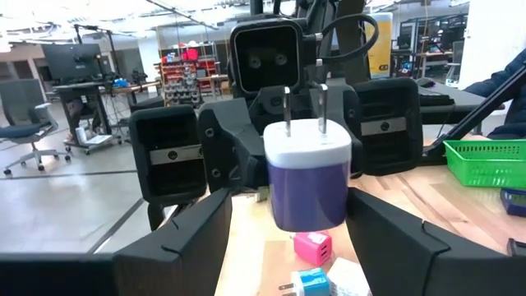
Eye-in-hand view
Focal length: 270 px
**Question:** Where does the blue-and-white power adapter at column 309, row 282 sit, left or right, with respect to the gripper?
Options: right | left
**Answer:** right

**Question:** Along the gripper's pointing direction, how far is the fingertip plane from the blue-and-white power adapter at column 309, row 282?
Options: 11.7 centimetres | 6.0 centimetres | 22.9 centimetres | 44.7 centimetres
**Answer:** 11.7 centimetres

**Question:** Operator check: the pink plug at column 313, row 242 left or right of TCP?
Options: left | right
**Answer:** right

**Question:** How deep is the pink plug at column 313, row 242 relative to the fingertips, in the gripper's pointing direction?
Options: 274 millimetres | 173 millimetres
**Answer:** 173 millimetres

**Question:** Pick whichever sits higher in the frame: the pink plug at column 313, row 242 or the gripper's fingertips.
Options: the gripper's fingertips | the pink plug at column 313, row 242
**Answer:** the gripper's fingertips

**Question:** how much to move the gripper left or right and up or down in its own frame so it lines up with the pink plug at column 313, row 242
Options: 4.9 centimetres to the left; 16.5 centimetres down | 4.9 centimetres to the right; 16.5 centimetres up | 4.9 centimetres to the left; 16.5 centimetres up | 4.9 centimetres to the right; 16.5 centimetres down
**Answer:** 4.9 centimetres to the right; 16.5 centimetres down

